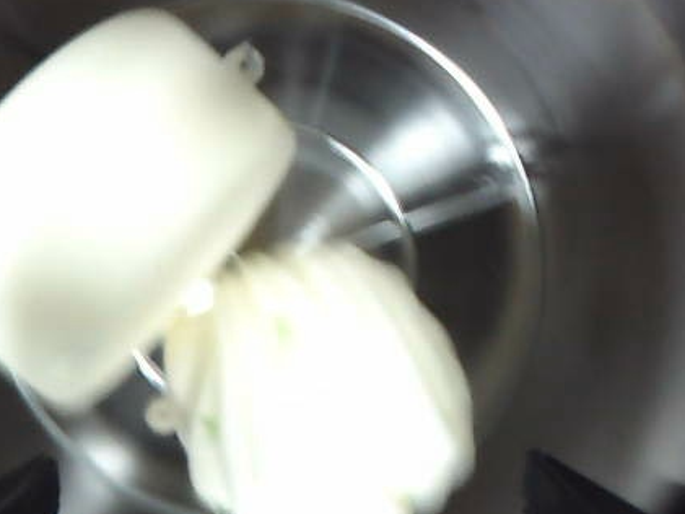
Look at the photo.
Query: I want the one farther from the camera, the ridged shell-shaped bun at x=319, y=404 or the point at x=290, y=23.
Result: The point at x=290, y=23
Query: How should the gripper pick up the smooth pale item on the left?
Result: Gently, by its sides, without squeezing hard
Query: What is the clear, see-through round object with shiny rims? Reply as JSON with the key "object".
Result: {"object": "clear round dish or bowl"}
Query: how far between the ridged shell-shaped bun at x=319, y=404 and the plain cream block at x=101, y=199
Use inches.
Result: 2.3 inches
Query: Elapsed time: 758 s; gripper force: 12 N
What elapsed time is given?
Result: 758 s
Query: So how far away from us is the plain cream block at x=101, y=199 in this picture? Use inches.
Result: 5.3 inches
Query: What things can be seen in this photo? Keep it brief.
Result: Two pale bun-like items, a clear round dish, a shiny metal surface, dark gripper tips
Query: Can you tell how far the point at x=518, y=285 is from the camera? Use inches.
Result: 8.1 inches
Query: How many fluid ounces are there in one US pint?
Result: 16 fluid ounces
